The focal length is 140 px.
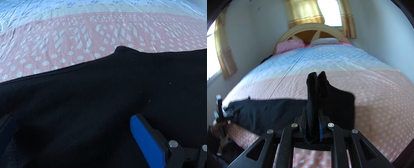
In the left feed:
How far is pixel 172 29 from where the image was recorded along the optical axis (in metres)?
0.28

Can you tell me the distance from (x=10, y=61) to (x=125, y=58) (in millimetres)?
168

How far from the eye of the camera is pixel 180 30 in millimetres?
284

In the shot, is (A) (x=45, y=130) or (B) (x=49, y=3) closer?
(A) (x=45, y=130)

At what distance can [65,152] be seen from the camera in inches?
3.51

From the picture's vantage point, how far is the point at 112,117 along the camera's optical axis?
0.11m

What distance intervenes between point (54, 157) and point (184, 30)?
0.37 meters

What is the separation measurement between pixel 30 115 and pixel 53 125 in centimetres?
2.2

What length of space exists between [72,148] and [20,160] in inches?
1.68

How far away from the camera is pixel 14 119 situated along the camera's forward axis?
0.296 ft

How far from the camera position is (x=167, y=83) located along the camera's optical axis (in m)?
0.14

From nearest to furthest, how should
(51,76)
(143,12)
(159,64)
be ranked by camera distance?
1. (51,76)
2. (159,64)
3. (143,12)

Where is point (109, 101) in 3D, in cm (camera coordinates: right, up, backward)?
(0.5, -1.6, -12.3)

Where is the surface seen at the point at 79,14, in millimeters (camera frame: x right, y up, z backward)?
(-51, 165, -296)

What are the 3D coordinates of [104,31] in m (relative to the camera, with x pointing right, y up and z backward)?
(0.005, 0.096, -0.242)

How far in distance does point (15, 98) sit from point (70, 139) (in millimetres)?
64

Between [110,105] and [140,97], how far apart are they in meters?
0.03

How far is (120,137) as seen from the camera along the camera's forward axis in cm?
10.4

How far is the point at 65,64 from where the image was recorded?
0.17 meters

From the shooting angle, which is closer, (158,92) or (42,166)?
(42,166)

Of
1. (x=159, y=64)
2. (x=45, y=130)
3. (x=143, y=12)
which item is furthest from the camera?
(x=143, y=12)

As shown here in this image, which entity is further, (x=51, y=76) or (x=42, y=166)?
(x=51, y=76)

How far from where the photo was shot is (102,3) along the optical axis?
37.1 cm
